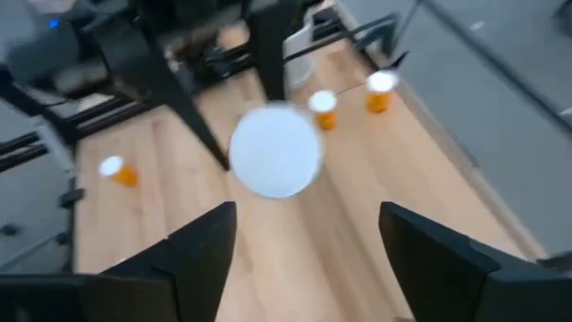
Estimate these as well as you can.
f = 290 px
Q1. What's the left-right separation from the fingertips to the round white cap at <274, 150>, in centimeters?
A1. 1.5cm left.

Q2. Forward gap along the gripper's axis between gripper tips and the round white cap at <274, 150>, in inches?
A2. 1.6in.

